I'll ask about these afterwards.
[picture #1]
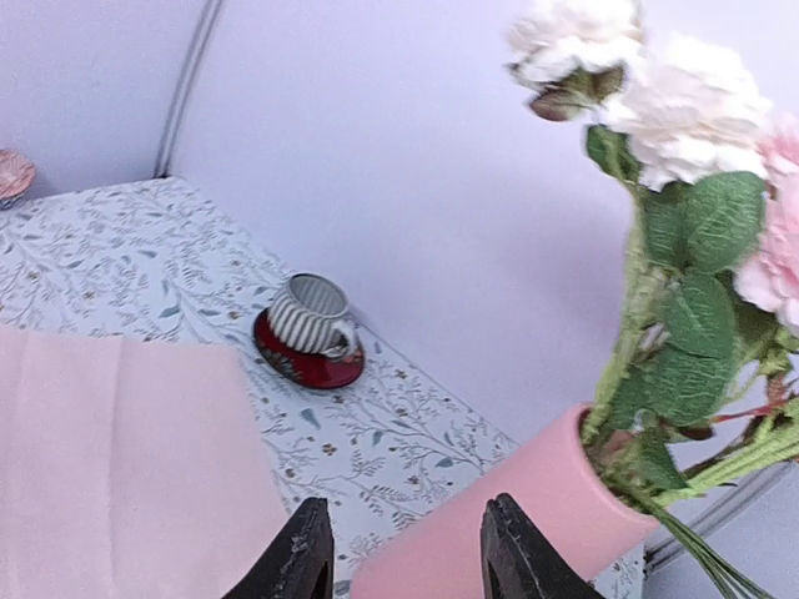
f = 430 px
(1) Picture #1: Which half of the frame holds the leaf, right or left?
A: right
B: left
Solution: A
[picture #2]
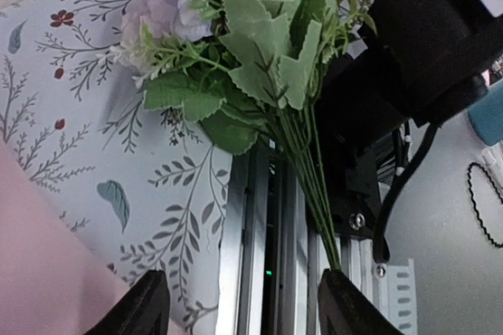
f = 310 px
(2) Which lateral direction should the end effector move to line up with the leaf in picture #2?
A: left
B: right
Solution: A
